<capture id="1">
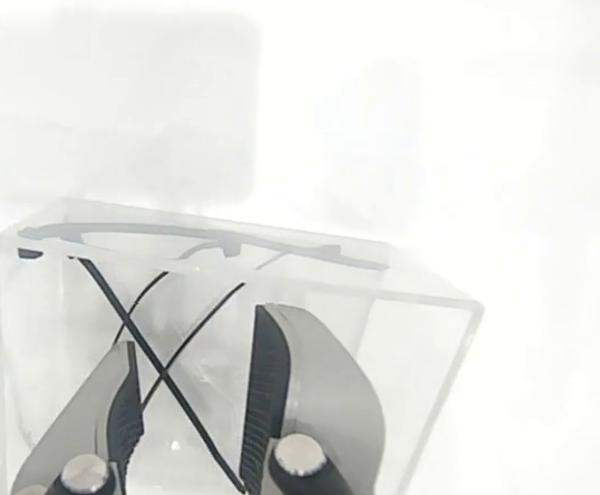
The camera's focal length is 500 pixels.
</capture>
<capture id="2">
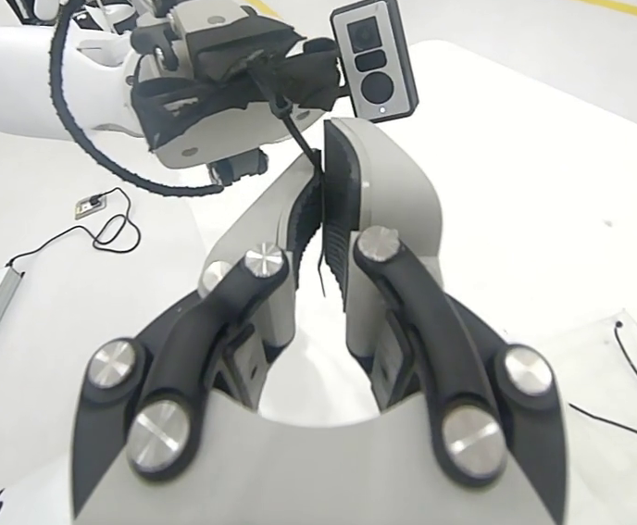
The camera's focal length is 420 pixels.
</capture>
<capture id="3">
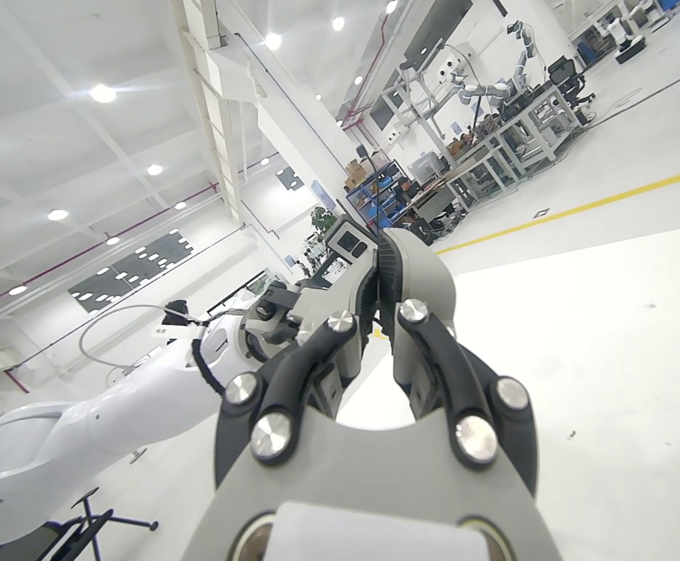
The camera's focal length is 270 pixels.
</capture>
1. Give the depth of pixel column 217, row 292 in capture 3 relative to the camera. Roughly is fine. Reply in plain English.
Estimated at 709 cm.
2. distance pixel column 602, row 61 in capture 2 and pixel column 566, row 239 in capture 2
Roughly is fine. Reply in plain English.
Looks like 179 cm.
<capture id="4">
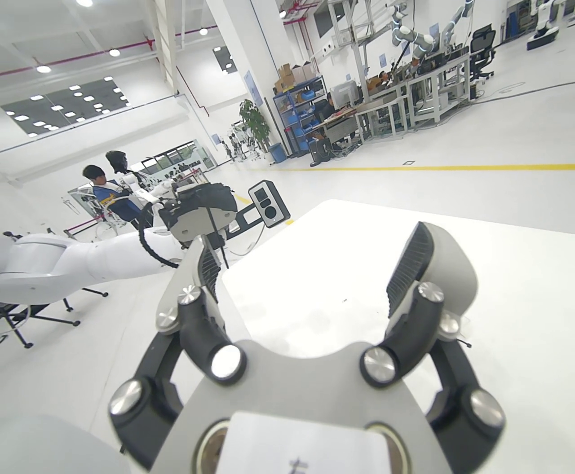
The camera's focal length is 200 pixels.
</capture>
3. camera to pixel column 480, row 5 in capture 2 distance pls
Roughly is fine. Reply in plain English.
Pixel column 480, row 5 in capture 2 sits about 217 cm away.
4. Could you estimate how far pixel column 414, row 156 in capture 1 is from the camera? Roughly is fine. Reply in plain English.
About 14 cm from the camera.
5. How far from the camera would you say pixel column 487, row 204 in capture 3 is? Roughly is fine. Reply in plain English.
355 cm.
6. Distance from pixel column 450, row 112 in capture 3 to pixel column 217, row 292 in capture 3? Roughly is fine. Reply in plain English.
Around 667 cm, point to point.
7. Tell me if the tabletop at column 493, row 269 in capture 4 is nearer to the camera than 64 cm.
yes
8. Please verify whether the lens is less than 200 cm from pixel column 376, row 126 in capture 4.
no
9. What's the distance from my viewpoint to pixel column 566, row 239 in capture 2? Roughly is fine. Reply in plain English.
It's 46 cm away.
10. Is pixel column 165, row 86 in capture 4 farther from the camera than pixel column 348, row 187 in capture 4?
yes
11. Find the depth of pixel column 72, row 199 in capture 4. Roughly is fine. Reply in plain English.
Roughly 488 cm from the viewpoint.
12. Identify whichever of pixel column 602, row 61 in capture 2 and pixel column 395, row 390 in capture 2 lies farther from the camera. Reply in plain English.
That would be pixel column 602, row 61 in capture 2.
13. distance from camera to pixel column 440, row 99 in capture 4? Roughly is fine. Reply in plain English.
Around 331 cm.
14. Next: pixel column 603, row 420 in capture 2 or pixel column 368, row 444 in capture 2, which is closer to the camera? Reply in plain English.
Pixel column 368, row 444 in capture 2 is closest.
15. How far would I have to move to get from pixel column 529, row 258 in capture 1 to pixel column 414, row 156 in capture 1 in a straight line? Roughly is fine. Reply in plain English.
Around 4 cm, point to point.
